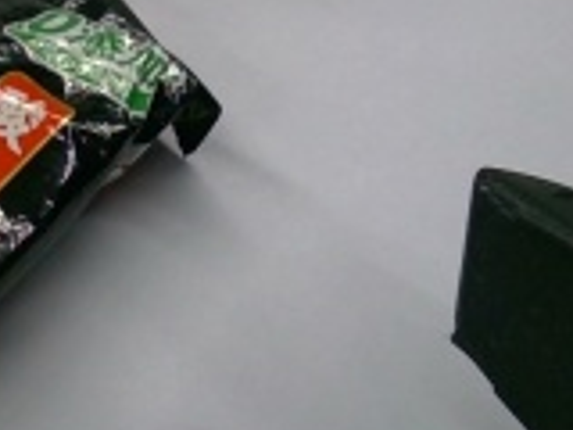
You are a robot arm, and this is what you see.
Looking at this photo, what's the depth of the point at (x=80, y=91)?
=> about 15.1 centimetres
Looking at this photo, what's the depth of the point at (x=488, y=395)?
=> about 15.6 centimetres
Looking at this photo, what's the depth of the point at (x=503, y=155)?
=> about 19.7 centimetres
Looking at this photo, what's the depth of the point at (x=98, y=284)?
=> about 16.3 centimetres
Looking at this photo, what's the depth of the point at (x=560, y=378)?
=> about 9.0 centimetres
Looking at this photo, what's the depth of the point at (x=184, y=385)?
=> about 15.0 centimetres
